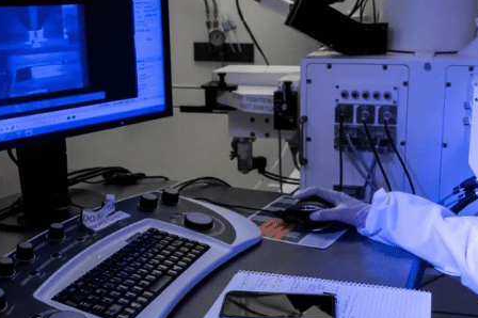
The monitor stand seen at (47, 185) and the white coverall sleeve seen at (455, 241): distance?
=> roughly 64 centimeters
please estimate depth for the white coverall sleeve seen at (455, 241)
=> roughly 138 centimeters
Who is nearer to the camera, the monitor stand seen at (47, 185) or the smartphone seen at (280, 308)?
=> the smartphone
